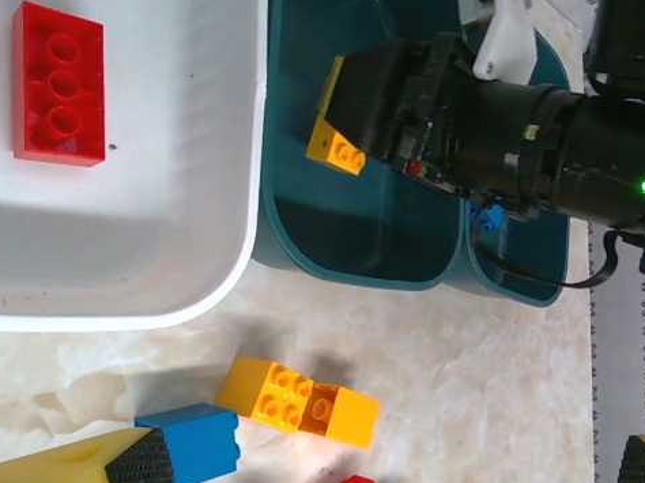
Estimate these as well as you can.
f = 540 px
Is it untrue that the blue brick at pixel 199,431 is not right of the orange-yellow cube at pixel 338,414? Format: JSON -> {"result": "no"}
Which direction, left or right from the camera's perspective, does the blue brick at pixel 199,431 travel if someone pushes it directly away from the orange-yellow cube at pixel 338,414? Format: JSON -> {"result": "left"}
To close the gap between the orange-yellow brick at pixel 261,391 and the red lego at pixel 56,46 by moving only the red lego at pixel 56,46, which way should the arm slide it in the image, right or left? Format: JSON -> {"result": "right"}
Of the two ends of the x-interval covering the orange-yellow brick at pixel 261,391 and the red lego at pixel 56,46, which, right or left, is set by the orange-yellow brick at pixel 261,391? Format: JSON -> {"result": "right"}
